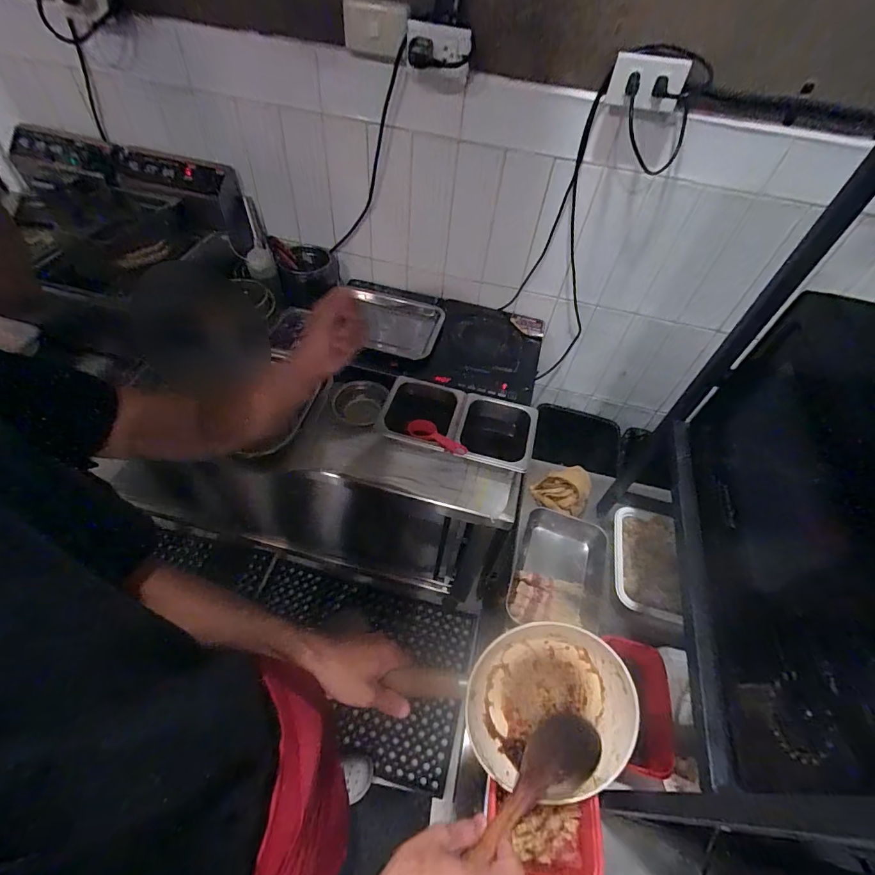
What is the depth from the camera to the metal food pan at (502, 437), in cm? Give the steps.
Edge pixels: (460, 424), (534, 442)
Real size across the line of sight ≈ 16.9 cm
Apparent size = √((534 − 460)² + (442 − 424)²) = 76 px
Focal length ≈ 420 px
Distance from the camera = focal length × real size / apparent size = 420 × 16.9 / 76 = 93.4 cm
